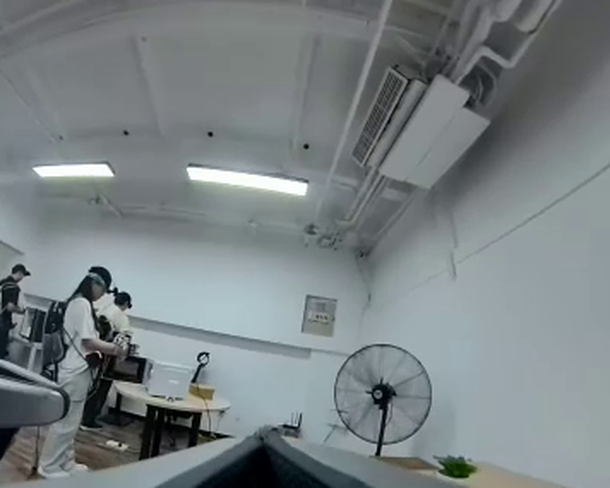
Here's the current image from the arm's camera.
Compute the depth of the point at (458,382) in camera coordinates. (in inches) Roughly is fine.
Approximately 63in.

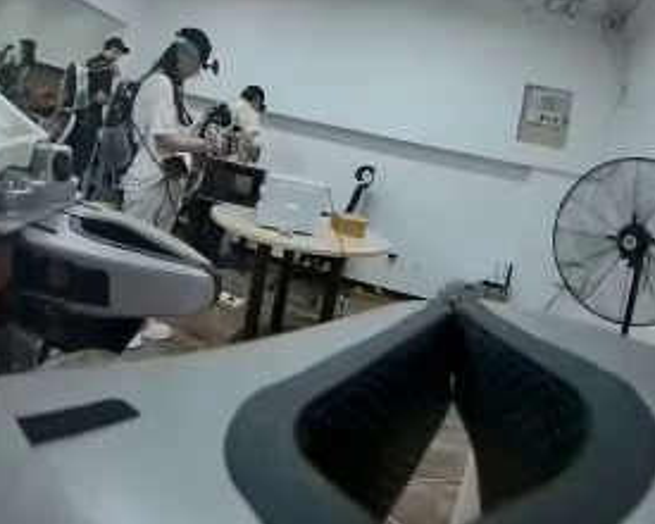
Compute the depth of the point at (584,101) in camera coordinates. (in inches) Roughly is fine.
Approximately 92in.

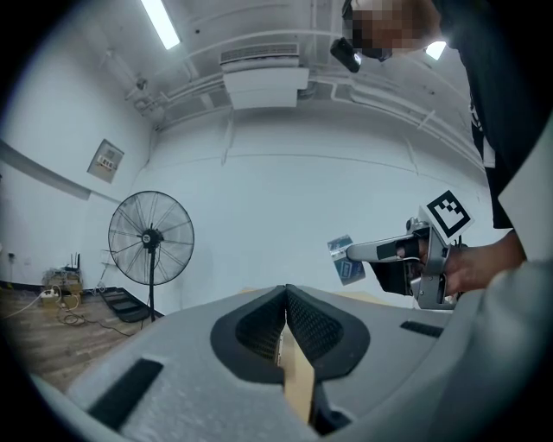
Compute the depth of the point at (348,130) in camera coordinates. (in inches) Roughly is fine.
Approximately 57in.

